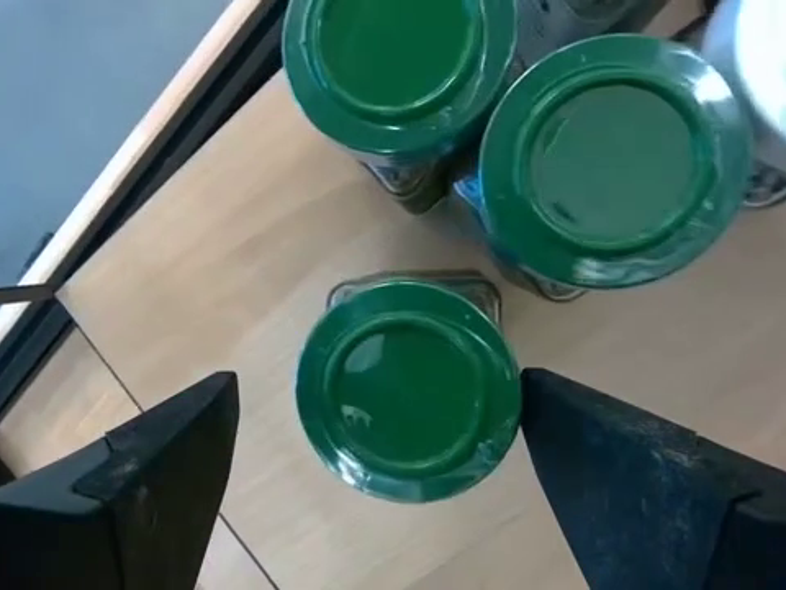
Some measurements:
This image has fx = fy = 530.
With scissors working down from the picture's top, which of the lid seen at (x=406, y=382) or the green-lidded jar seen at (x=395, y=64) do they reach first?
a) the green-lidded jar
b) the lid
Answer:
a
Scrolling through this picture from its upper end, which of the green-lidded jar or the lid do you come across first?
a) the green-lidded jar
b) the lid
Answer:
a
